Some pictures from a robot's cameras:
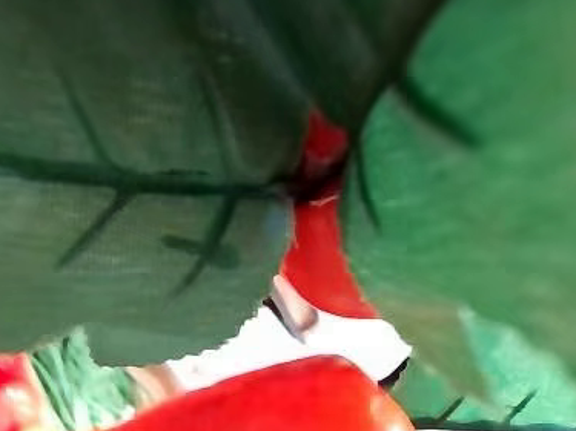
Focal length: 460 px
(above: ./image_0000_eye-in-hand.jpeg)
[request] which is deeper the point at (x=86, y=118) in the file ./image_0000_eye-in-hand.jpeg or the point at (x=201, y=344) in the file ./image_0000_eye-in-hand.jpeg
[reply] the point at (x=201, y=344) in the file ./image_0000_eye-in-hand.jpeg
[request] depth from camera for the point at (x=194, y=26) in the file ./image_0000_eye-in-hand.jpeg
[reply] 6.6 centimetres
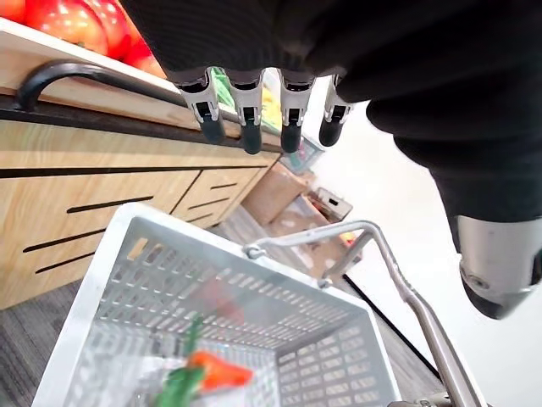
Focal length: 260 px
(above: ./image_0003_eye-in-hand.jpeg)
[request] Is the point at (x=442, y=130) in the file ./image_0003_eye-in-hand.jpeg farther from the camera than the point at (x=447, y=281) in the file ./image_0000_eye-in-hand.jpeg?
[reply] nope
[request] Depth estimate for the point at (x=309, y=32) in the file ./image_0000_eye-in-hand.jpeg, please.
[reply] 6.7 centimetres
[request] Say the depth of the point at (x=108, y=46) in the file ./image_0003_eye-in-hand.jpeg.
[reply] 26.3 centimetres
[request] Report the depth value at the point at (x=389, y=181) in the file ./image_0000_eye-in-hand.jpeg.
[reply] 7.9 centimetres
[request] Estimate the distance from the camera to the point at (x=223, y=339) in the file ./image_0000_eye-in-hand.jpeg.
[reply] 10.8 centimetres
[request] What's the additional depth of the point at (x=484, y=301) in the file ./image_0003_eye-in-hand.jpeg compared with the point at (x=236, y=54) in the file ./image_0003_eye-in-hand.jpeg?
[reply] 3.0 centimetres
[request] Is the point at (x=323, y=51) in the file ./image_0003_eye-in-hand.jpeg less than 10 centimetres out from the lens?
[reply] yep
